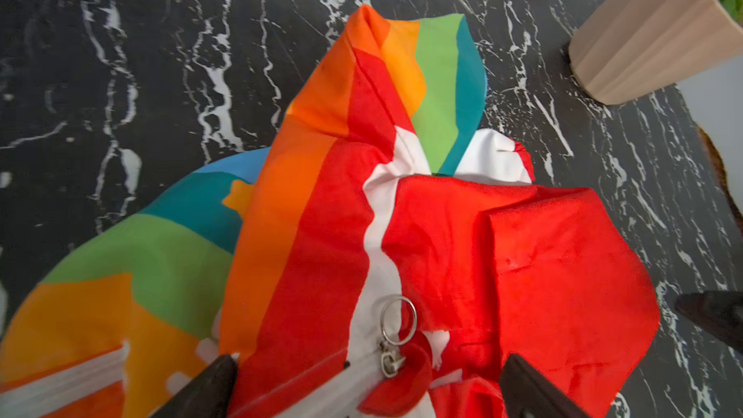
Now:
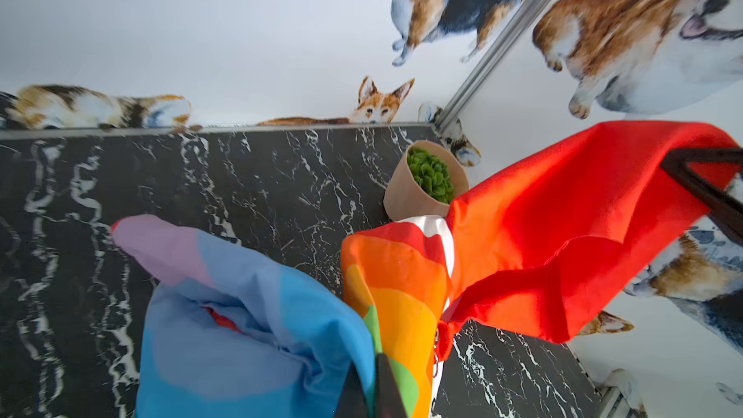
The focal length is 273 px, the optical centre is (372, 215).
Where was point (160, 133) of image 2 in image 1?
out of view
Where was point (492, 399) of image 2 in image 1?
[689, 363]
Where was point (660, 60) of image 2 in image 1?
out of view
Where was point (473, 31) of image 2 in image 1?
out of view
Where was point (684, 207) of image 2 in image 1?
moved
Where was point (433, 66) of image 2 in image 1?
out of view
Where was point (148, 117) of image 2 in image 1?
out of view
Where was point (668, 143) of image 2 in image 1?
moved
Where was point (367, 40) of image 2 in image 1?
out of view
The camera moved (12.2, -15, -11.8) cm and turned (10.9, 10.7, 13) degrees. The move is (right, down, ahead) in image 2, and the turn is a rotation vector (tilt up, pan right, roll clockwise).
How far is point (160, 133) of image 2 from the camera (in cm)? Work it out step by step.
Match in image 1: out of view, so can't triangulate
Depth: about 42.7 cm
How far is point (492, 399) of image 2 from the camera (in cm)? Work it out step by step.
Match in image 1: (689, 363)
Lens distortion: small, but non-square pixels can throw off triangulation
Depth: about 45.2 cm
